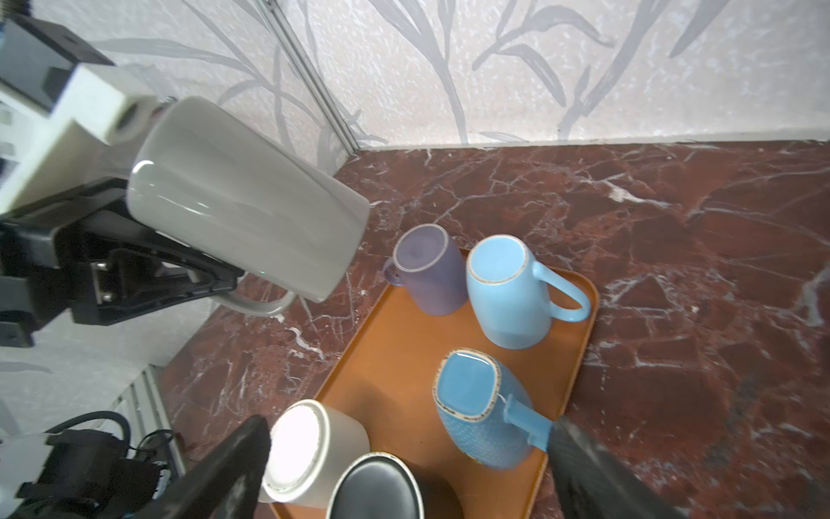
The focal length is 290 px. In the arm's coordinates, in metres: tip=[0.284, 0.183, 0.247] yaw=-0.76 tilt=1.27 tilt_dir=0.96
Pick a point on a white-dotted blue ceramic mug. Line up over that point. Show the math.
White-dotted blue ceramic mug: at (494, 426)
Where the gripper would land: (519, 511)
Gap right in the image ≈ 0.007 m, after correcting for the viewing angle (in raw pixels, the point is left of the landing spot)
Gap up in the image ≈ 0.037 m
Image right, in the arm's axes = (cos(yaw), sin(yaw)) = (cos(-0.76), sin(-0.76)) = (0.725, -0.689)
Image up, in the arm's axes = (-sin(yaw), cos(yaw)) = (0.689, 0.725)
Move = gap right × image right + gap up × image up = 0.007 × (0.725, -0.689) + 0.037 × (0.689, 0.725) = (0.031, 0.022) m
Target = tip + move = (0.284, 0.183) + (0.031, 0.022) = (0.315, 0.205) m
Length of the move = √(0.031² + 0.022²) = 0.038 m
Already lined up (within 0.02 m)? 0.038 ≥ 0.02, so no
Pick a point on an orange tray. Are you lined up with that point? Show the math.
Orange tray: at (378, 382)
Where the gripper would land: (519, 511)
Gap right in the image ≈ -0.141 m
Gap up in the image ≈ 0.128 m
Image right, in the arm's axes = (cos(yaw), sin(yaw)) = (cos(-0.76), sin(-0.76)) = (0.725, -0.689)
Image up, in the arm's axes = (-sin(yaw), cos(yaw)) = (0.689, 0.725)
Move = gap right × image right + gap up × image up = -0.141 × (0.725, -0.689) + 0.128 × (0.689, 0.725) = (-0.014, 0.190) m
Target = tip + move = (0.284, 0.183) + (-0.014, 0.190) = (0.270, 0.373) m
Length of the move = √((-0.014)² + 0.190²) = 0.191 m
Lined up (within 0.02 m)? 0.191 ≥ 0.02, so no
